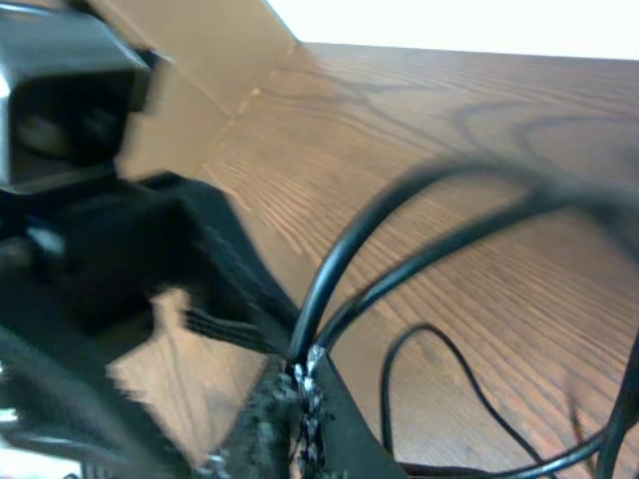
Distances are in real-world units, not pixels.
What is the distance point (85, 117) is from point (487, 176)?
428 millimetres

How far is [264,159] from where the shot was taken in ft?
2.510

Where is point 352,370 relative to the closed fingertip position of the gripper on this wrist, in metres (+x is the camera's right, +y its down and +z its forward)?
(0.040, 0.100, 0.351)

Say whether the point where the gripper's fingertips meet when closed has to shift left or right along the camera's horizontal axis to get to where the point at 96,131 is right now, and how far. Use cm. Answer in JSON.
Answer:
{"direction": "left", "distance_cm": 5.7}

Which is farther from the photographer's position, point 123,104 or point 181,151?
point 181,151

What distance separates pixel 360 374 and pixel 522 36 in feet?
1.372

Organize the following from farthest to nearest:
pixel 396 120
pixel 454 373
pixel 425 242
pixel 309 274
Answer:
pixel 396 120 > pixel 309 274 > pixel 425 242 > pixel 454 373

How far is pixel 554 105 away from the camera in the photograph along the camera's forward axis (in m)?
0.462

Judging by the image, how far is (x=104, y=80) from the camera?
110mm

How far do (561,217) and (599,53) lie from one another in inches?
7.52

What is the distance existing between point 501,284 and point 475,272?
0.027 metres

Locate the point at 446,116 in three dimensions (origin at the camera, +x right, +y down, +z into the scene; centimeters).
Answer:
(15.7, -15.3, 54.8)

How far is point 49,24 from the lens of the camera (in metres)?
0.107

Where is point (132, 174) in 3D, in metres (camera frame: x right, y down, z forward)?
(-0.386, -0.133, 0.863)

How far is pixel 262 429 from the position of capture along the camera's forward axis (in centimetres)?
6.7

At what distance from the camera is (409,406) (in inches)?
15.47

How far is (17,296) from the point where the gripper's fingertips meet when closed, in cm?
8.3

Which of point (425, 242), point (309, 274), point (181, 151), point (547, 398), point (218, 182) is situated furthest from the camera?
point (181, 151)

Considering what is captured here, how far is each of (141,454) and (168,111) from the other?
848mm

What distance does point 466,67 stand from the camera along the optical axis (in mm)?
571

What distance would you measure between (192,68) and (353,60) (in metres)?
0.326

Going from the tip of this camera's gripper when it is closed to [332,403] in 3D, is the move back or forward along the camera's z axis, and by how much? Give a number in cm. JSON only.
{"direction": "back", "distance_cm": 2.1}

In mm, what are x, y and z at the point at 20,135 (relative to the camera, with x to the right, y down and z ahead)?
(-75, -26, 103)

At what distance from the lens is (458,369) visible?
0.384 metres

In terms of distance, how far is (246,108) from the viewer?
3.020 feet

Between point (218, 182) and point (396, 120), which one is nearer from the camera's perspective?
point (396, 120)

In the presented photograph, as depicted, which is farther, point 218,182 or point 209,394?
point 218,182
